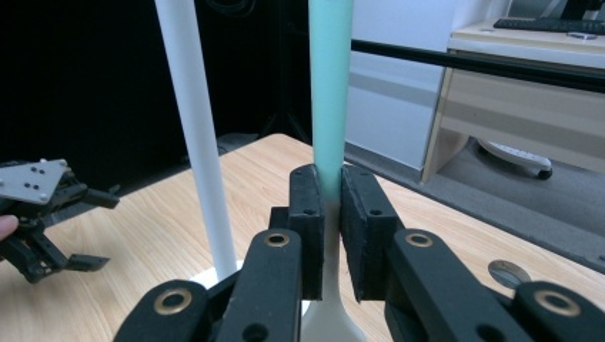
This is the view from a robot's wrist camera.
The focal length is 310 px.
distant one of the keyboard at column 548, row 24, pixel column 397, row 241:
keyboard at column 548, row 24
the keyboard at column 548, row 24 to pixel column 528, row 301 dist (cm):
157
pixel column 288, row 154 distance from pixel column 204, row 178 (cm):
49
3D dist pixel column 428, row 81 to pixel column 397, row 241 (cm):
150
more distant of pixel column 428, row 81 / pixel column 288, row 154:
pixel column 428, row 81
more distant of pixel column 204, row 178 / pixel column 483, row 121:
pixel column 483, row 121
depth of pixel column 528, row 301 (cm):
5
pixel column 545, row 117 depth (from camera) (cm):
115
